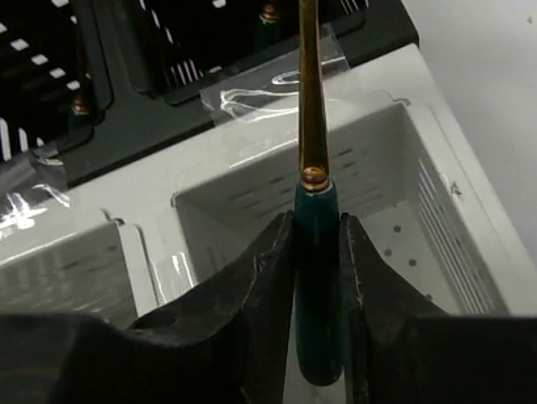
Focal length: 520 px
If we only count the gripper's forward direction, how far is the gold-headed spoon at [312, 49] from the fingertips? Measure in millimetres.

23 mm.

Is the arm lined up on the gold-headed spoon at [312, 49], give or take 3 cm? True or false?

False.

